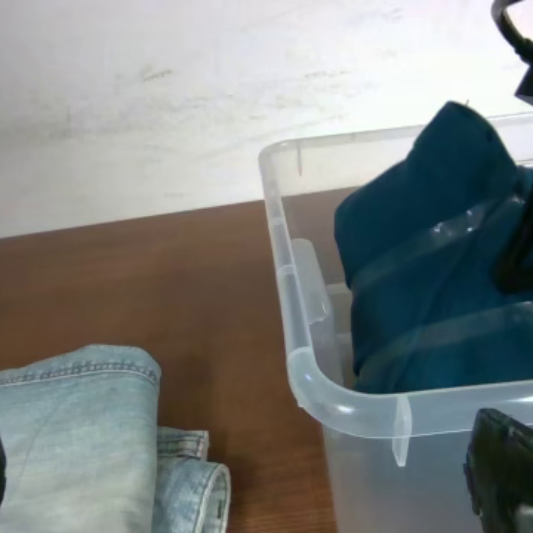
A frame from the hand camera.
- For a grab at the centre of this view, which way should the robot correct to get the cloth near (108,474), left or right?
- Left.
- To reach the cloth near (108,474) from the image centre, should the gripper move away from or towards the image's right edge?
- Away from.
